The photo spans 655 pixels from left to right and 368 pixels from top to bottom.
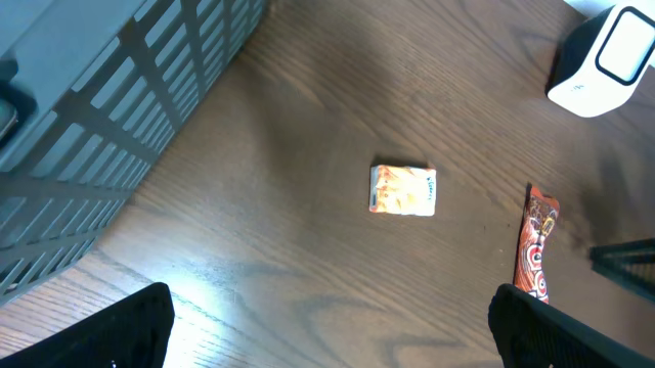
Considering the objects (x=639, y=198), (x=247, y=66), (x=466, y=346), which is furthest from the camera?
(x=639, y=198)

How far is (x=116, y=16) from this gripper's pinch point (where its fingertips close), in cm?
13.2

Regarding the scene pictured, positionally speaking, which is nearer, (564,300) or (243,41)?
(243,41)

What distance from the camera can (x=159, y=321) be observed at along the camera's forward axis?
91 millimetres

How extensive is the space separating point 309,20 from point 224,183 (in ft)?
0.716

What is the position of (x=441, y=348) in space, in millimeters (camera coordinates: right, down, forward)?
(135, 198, 400)

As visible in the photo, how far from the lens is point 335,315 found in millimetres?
372

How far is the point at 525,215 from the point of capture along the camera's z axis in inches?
17.60

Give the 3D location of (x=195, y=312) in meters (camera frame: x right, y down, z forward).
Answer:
(-0.137, 0.131, 0.338)

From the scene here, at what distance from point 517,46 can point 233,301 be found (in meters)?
0.503

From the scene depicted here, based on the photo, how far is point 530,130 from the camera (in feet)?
1.517

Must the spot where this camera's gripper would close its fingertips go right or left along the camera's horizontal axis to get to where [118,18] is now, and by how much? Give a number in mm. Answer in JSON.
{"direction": "left", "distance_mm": 81}

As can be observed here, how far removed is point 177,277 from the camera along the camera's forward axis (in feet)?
1.104

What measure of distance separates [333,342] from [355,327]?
3.0 cm

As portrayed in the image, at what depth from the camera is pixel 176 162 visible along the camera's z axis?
0.346m

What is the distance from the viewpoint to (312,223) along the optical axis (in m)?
0.376

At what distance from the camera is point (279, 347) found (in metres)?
0.355

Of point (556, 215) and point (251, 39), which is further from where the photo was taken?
point (556, 215)

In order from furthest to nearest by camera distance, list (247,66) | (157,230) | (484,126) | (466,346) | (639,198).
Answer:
1. (639,198)
2. (484,126)
3. (466,346)
4. (247,66)
5. (157,230)

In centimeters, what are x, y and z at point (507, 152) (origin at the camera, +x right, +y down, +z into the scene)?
(24.1, -4.3, 44.9)

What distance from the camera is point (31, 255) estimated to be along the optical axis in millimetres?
194

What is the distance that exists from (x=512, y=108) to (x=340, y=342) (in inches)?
15.03

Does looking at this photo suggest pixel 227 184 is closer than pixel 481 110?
Yes

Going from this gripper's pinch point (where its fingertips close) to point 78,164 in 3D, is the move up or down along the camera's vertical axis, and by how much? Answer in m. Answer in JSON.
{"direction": "up", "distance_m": 0.045}

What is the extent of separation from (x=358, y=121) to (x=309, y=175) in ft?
0.296

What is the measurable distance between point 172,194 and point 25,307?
16.1 cm

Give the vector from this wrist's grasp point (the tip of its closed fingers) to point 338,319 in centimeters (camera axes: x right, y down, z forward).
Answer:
(1.0, 11.8, 27.8)
